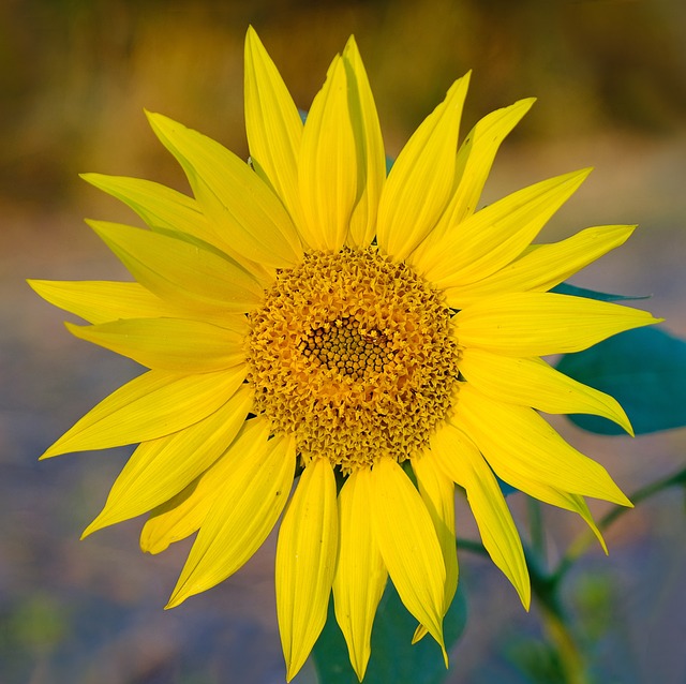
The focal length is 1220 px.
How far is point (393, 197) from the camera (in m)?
0.239
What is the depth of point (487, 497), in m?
0.241
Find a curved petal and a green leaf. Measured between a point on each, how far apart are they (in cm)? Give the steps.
Curved petal: at (364, 150), depth ≈ 23.6 cm
Green leaf: at (593, 294), depth ≈ 25.2 cm
Difference across the image ≈ 5.5 cm
Depth difference = 25.2 − 23.6 = 1.6 cm
Total distance = √(difference across the image² + depth difference²) = √(5.5² + 1.6²) = 5.7 cm
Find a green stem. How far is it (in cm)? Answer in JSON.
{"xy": [536, 526], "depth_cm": 31.5}
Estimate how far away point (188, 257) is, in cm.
23.8
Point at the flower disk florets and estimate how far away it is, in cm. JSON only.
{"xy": [353, 357], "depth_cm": 25.4}
